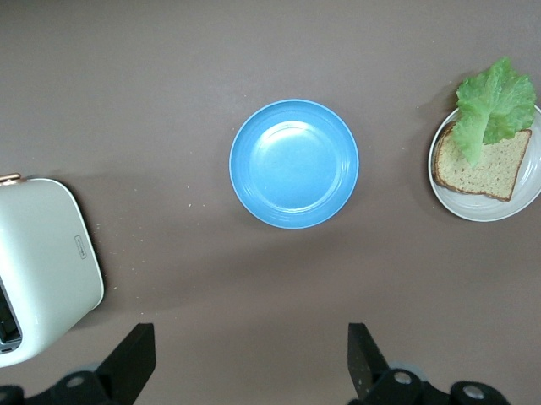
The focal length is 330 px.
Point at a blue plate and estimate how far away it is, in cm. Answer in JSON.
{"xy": [293, 159], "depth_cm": 51.7}
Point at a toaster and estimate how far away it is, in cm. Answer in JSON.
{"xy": [51, 282], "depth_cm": 42.8}
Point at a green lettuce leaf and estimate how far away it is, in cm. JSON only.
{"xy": [496, 99], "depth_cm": 47.5}
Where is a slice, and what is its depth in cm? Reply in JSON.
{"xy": [493, 177], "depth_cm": 51.0}
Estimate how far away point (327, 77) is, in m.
0.50
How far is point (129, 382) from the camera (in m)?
0.12
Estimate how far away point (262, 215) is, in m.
0.52
